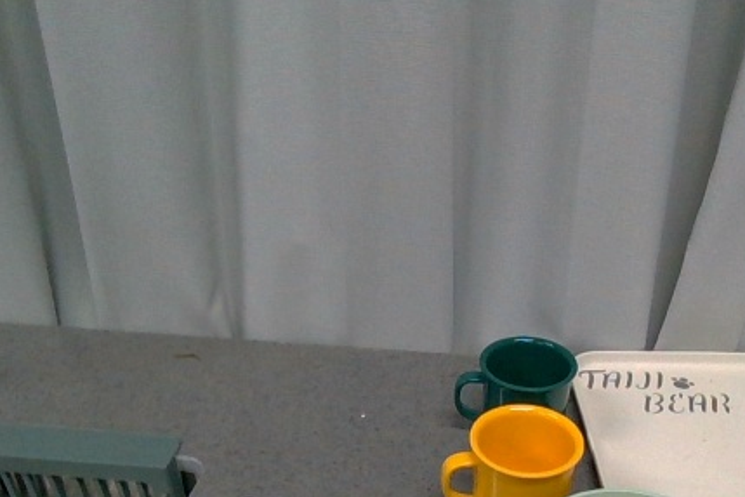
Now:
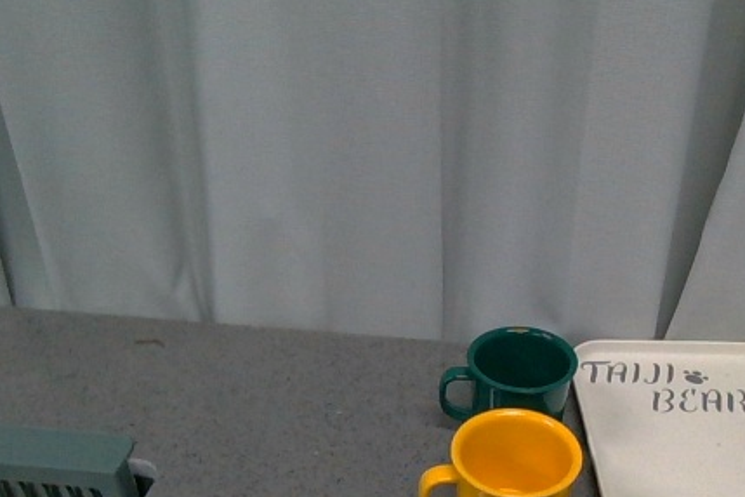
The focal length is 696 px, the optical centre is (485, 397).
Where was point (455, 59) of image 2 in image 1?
[466, 104]
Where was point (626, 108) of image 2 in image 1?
[615, 144]
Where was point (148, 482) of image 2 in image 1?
[193, 477]
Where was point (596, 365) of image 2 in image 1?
[593, 374]
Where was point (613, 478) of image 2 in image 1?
[611, 467]
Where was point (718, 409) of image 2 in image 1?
[703, 410]
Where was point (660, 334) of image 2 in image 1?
[650, 345]
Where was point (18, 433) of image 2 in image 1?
[76, 435]
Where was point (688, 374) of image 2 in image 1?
[676, 380]
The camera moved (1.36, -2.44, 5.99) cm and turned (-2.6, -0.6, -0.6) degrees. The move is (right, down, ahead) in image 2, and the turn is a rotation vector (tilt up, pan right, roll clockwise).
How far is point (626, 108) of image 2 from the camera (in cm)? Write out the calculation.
Same point in image 1: (615, 144)
Lens distortion: small
Without the rotation = (615, 144) rotated by (2.6, 0.6, 0.6) degrees = (628, 109)
Parallax in x = 628 - 626 = 2 px, too small to triangulate
Estimated depth ≈ 49.5 cm
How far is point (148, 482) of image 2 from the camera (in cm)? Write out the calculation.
Same point in image 1: (193, 477)
Lens distortion: small
Without the rotation = (193, 477) rotated by (2.6, 0.6, 0.6) degrees = (202, 442)
Parallax in x = 202 - 148 = 54 px
Pixels from centre = 202 - 485 = -283 px
Depth = (focal length × move right - pixels from centre × move ahead) / parallax = (696 × 1.36 - (-283) × 5.99) / 54 = (946.56 - (-1695.17)) / 54 = 2641.73 / 54 = 48.9 cm
